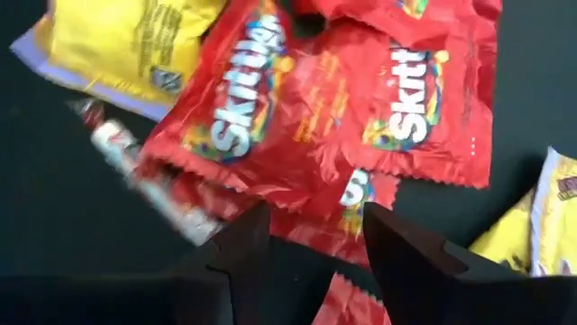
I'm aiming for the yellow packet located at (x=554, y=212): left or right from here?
right
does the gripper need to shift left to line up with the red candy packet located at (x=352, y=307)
nope
